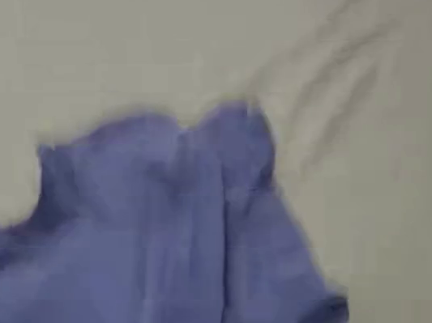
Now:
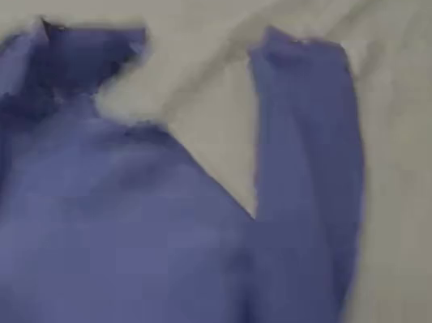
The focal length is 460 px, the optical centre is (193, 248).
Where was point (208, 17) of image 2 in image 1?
[233, 64]
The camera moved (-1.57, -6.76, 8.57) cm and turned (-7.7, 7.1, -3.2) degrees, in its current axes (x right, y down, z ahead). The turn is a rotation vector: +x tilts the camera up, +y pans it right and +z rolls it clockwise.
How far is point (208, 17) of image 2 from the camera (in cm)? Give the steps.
In image 1: (233, 64)
Lens distortion: too large to triangulate
Depth ≈ 42.5 cm
